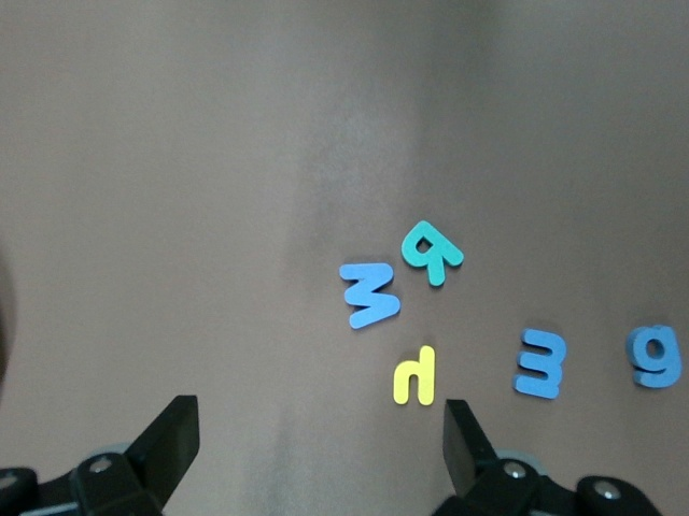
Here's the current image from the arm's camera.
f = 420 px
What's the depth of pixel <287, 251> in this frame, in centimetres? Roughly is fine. 26
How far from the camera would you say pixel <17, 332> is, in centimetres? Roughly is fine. 27
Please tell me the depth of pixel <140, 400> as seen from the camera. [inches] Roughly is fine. 10
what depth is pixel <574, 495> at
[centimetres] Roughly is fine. 10
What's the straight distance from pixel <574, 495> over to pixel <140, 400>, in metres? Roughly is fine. 0.25
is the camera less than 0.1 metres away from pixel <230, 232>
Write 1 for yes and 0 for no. 0
